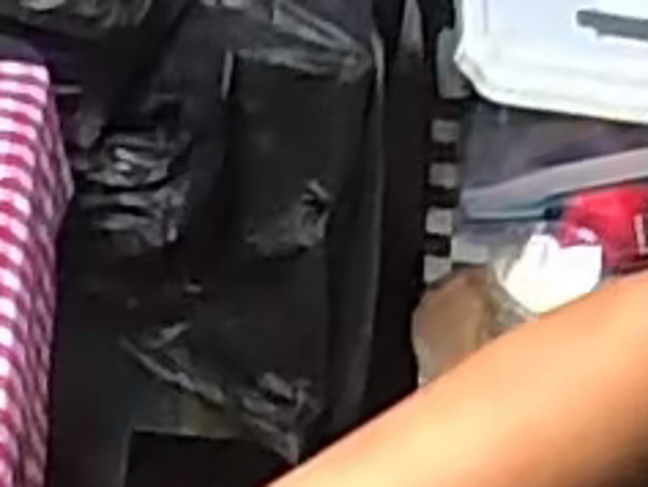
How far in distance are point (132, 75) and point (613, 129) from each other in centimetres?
56.5

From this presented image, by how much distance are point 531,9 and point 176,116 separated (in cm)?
49.8

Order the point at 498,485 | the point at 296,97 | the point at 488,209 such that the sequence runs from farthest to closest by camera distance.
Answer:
the point at 488,209 → the point at 296,97 → the point at 498,485

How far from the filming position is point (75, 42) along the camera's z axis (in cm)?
120.0

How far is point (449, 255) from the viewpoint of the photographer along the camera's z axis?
5.418ft

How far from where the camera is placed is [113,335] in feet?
4.564

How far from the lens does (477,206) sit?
163.6cm

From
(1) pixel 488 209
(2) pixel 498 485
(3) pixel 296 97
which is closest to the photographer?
(2) pixel 498 485

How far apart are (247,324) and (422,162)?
0.417 metres

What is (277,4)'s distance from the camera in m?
1.260

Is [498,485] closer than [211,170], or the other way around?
[498,485]

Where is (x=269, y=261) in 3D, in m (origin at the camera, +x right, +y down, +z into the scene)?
(-0.046, 0.015, 1.348)

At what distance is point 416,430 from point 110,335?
0.949m

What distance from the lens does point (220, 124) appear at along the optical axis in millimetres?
1257

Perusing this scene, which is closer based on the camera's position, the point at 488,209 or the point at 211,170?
the point at 211,170

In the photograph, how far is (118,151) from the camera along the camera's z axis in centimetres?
126.3

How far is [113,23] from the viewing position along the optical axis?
1213 millimetres

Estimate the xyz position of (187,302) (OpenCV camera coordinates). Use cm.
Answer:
(-11.7, 5.0, 136.0)

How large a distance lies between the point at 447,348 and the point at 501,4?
0.349m

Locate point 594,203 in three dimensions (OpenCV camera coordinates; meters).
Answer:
(0.258, -0.037, 1.558)

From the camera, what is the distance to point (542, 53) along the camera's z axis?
157.9 centimetres

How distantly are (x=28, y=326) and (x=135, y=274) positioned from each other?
0.345m

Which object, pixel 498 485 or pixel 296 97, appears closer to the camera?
pixel 498 485
